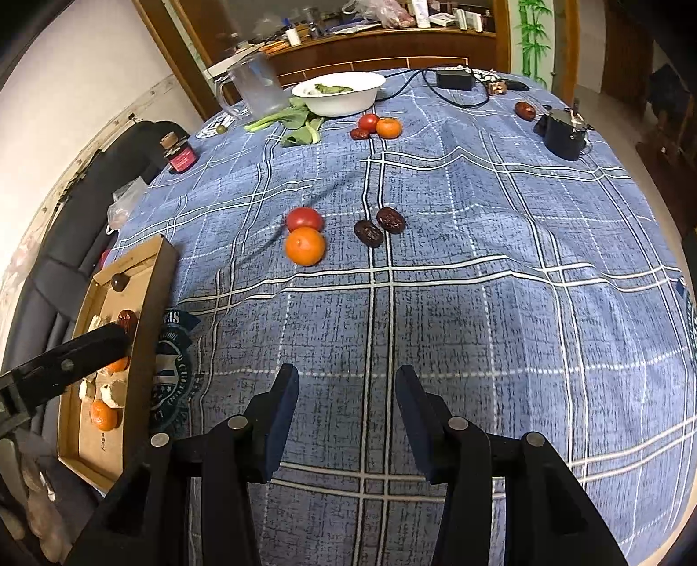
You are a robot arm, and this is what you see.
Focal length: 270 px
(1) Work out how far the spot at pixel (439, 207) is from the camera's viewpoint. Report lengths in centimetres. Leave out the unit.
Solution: 24.1
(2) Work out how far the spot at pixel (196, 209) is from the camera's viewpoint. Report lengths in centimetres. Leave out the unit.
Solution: 34.1
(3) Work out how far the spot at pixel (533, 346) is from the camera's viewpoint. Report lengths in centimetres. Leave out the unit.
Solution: 15.3
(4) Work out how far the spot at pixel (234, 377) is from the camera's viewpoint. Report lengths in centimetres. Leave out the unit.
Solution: 19.7
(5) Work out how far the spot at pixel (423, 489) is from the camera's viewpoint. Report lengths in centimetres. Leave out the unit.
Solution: 12.7
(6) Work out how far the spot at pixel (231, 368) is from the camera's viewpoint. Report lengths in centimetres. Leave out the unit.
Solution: 20.2
